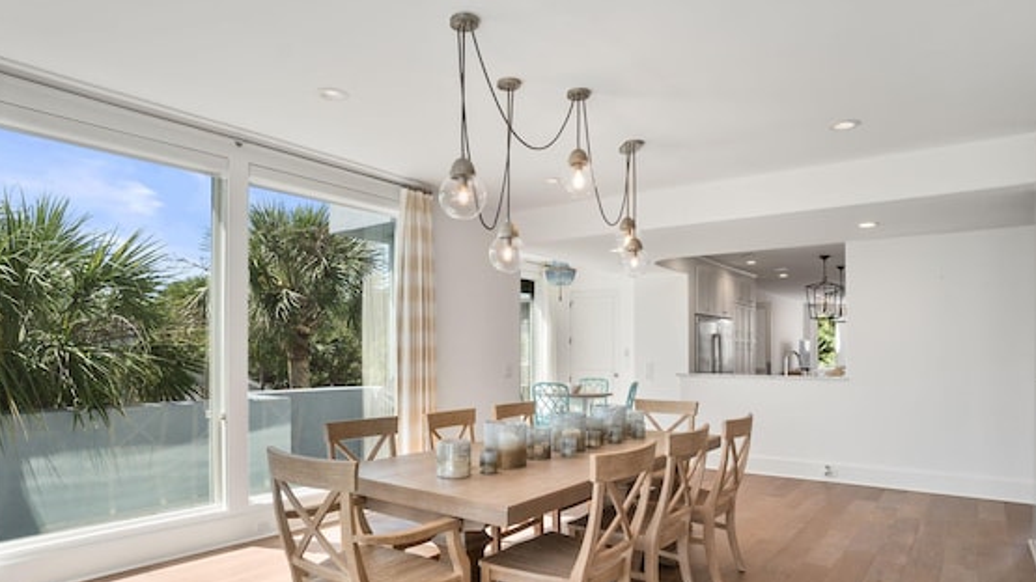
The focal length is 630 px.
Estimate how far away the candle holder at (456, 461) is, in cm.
252.9
